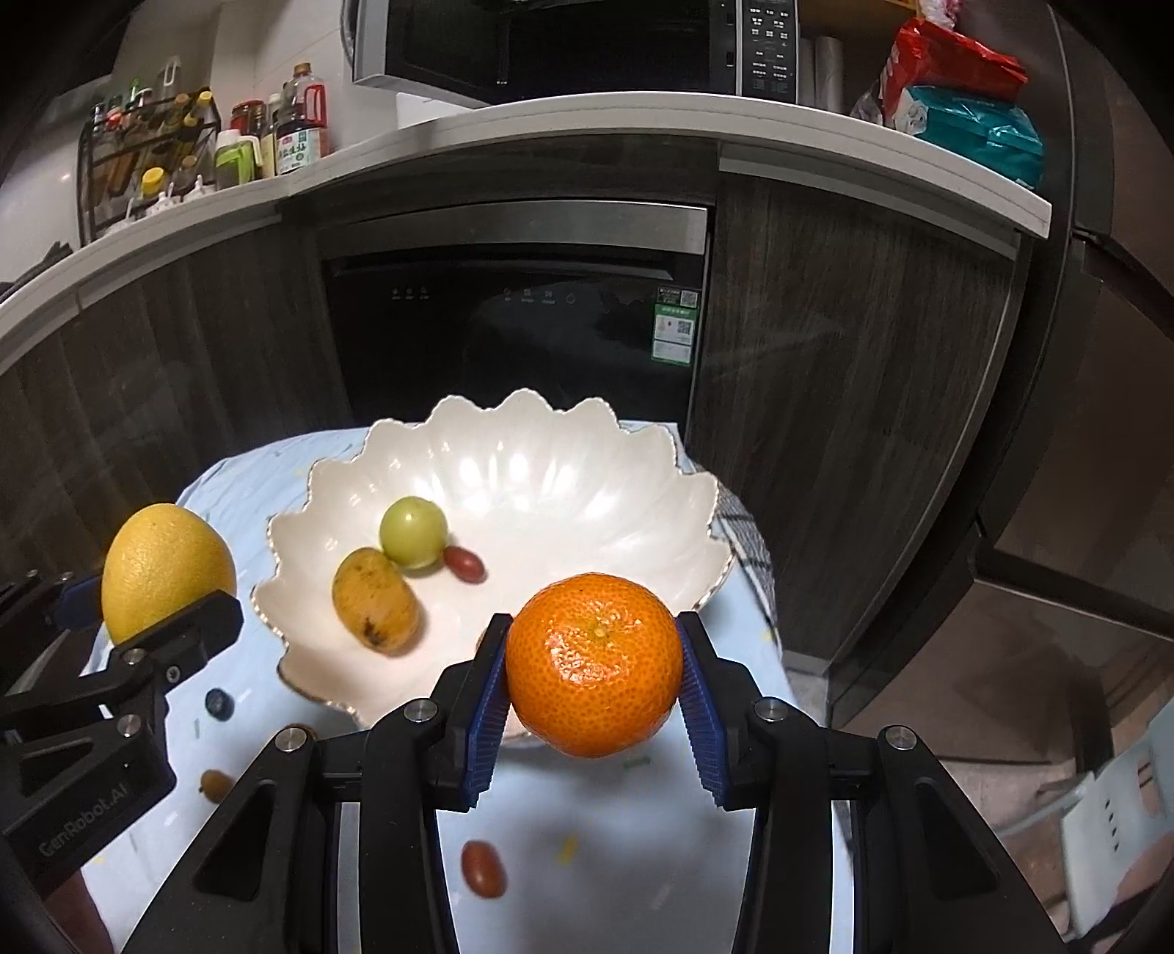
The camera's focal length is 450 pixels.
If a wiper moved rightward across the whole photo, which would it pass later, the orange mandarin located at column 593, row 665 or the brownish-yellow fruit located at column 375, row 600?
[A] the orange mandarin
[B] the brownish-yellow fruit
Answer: [A]
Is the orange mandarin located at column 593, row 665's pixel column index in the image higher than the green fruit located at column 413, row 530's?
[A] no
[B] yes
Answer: [B]
